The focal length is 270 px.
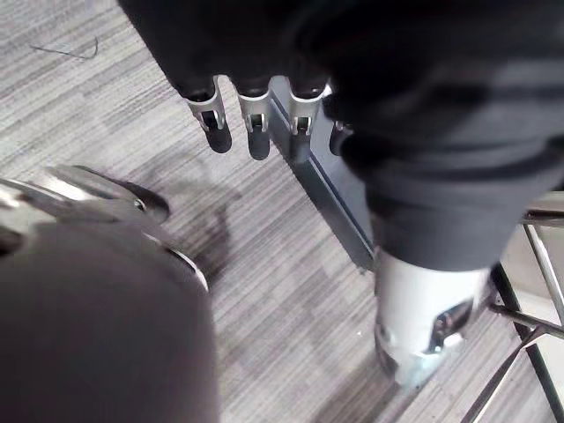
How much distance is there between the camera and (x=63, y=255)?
0.13 meters

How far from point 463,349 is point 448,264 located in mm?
1030

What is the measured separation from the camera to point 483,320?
0.89 meters

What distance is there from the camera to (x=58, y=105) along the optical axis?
48.1cm

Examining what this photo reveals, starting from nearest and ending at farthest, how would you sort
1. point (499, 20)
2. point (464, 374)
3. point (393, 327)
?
point (499, 20) < point (393, 327) < point (464, 374)

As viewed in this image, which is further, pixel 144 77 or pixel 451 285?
pixel 144 77

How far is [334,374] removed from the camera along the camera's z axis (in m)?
0.69

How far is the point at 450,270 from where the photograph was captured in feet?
0.25

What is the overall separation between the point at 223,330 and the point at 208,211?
268mm

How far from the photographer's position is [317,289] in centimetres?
66.4

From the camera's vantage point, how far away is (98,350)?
103 mm

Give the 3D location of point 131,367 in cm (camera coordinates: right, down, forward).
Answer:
(-6.6, 6.1, 11.1)

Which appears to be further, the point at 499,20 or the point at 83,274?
the point at 83,274

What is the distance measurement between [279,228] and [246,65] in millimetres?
545

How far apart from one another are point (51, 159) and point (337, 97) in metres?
0.61

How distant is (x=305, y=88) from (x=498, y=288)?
41.77 inches

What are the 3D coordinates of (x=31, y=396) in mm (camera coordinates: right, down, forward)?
(-77, 52, 77)

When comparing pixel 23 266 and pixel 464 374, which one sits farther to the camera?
pixel 464 374

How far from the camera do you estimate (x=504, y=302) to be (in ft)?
2.90

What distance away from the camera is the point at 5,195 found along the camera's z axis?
0.546ft

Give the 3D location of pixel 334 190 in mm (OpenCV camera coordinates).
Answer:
(83, -55, 504)

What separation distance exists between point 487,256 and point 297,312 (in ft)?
2.02

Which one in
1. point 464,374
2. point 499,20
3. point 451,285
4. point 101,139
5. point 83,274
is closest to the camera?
point 499,20
